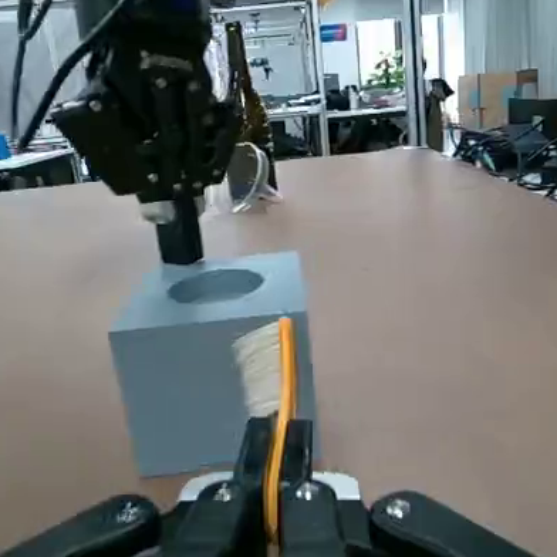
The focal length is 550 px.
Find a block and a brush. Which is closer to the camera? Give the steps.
Block: at (181, 321), depth ≈ 24.3 cm
Brush: at (266, 353), depth ≈ 20.3 cm
Comparison: 20.3 < 24.3
Answer: brush
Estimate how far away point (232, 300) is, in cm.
26.1
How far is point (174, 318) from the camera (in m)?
0.247
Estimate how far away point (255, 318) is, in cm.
24.3
